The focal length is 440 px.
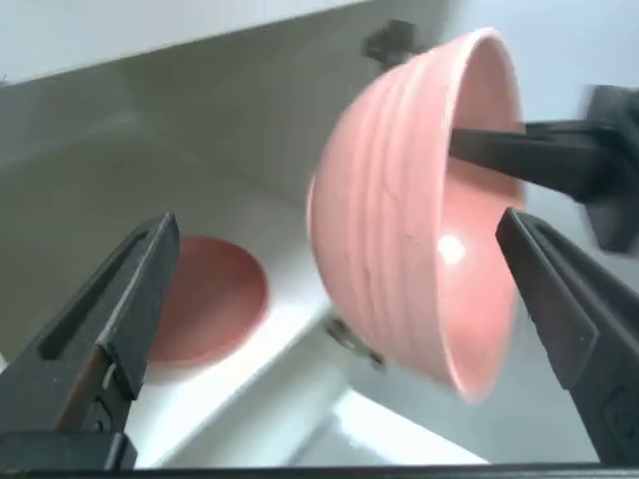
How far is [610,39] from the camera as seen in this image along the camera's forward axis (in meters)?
0.296

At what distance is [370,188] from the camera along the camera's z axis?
0.121 meters

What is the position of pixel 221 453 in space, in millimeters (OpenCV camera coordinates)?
(-95, 207, 417)

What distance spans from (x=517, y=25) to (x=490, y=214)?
18.2 cm

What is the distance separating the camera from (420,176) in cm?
11.0

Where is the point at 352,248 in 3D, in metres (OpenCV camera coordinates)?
(0.010, 0.003, 0.136)

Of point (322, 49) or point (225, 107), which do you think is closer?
point (322, 49)

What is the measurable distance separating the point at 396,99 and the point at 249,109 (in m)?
0.431

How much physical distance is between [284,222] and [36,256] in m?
0.272

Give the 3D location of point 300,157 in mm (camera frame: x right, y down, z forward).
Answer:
(-22, -94, 510)

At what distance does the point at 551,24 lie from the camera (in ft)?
1.008

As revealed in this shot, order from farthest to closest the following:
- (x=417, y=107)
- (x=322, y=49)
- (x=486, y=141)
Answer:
(x=322, y=49), (x=486, y=141), (x=417, y=107)

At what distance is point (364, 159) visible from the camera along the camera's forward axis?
0.124 metres

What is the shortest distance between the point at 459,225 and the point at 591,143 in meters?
0.067

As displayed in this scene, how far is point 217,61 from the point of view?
52.7 centimetres

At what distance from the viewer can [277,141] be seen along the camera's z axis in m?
0.522

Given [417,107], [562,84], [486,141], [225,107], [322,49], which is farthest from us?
[225,107]

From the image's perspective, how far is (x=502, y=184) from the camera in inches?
8.59

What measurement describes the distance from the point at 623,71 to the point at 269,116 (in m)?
0.340

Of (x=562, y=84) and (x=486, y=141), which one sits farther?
(x=562, y=84)

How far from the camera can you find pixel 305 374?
20.44 inches

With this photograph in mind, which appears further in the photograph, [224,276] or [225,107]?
[225,107]

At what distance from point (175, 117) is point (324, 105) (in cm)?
29.1
